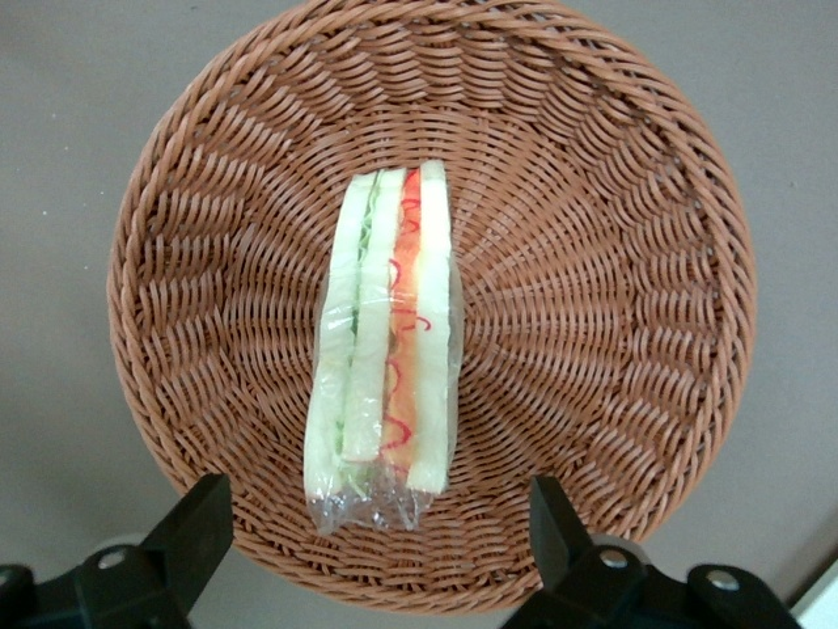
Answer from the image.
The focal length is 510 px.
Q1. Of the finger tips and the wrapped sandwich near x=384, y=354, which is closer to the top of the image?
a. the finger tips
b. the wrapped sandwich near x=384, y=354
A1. b. the wrapped sandwich near x=384, y=354

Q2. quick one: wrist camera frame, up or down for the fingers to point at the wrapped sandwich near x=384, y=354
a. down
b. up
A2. b. up

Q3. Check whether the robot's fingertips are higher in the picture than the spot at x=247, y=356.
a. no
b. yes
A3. a. no

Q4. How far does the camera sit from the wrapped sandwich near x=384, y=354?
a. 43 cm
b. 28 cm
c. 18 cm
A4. c. 18 cm

